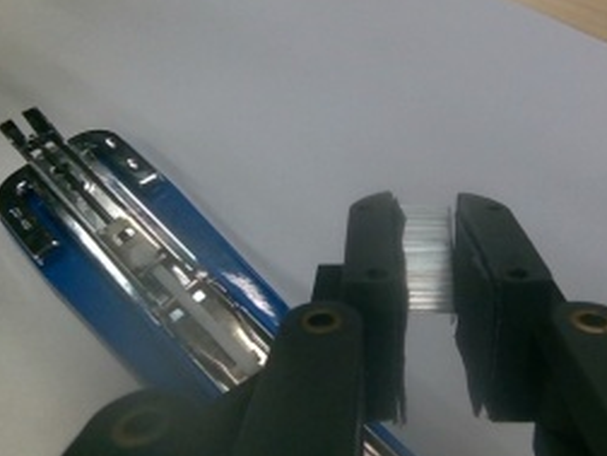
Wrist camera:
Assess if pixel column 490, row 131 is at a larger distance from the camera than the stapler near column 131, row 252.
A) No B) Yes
B) Yes
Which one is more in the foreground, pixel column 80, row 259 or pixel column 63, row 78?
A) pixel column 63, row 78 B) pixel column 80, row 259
B) pixel column 80, row 259
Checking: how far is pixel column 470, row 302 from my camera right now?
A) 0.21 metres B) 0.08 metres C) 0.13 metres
B) 0.08 metres
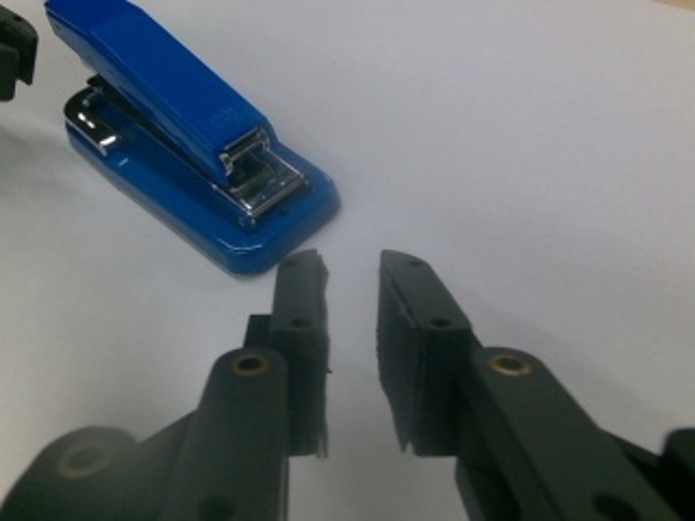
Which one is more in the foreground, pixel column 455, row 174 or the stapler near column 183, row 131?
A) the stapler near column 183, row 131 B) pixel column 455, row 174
A) the stapler near column 183, row 131
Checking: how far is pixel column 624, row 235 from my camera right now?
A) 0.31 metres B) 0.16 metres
B) 0.16 metres
